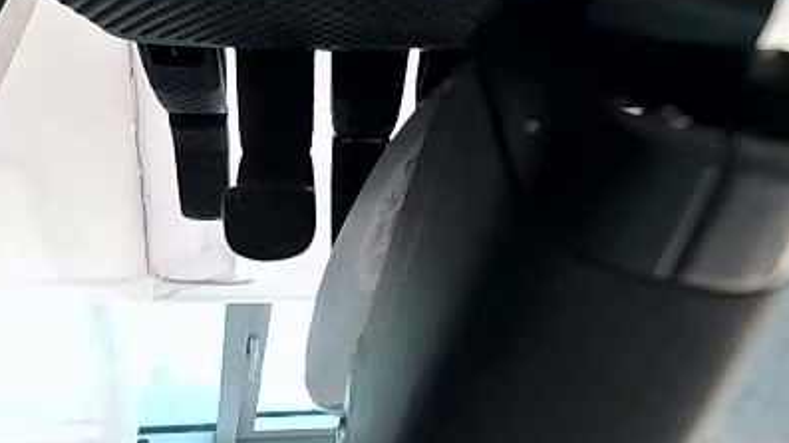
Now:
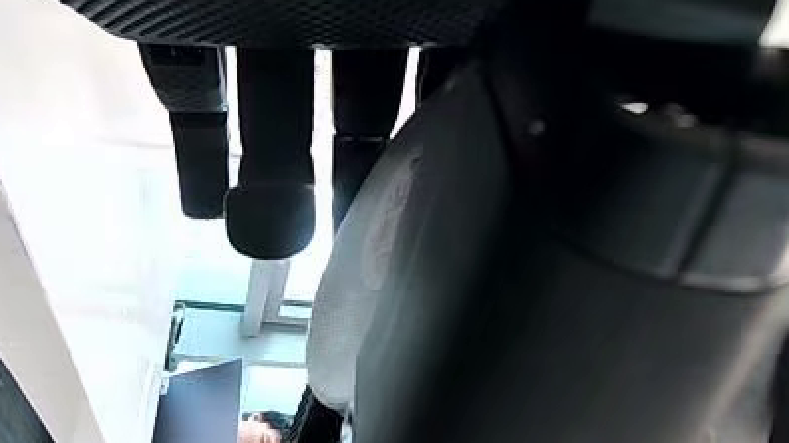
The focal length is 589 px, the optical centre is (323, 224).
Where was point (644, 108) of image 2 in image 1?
on the gripper
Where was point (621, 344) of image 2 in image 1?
on the gripper
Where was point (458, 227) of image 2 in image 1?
on the gripper
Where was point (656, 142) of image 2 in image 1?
on the gripper
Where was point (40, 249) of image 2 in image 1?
out of view
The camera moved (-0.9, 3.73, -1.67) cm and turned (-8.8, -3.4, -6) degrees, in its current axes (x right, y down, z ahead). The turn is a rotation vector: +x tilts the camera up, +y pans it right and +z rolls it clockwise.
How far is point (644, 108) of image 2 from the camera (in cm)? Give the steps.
Same point in image 1: it moves with the camera, so can't triangulate
Depth ≈ 4.0 cm
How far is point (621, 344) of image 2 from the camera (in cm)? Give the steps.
Same point in image 1: it moves with the camera, so can't triangulate
Depth ≈ 4.5 cm
